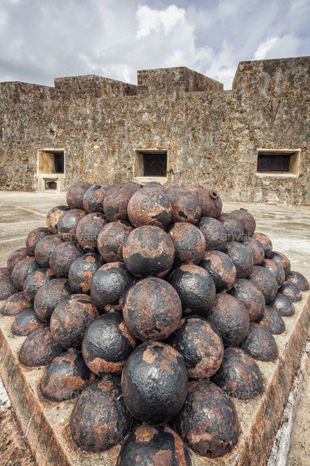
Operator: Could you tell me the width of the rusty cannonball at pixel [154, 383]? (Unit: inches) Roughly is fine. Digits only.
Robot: 11
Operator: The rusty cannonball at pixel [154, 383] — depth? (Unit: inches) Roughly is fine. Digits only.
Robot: 43
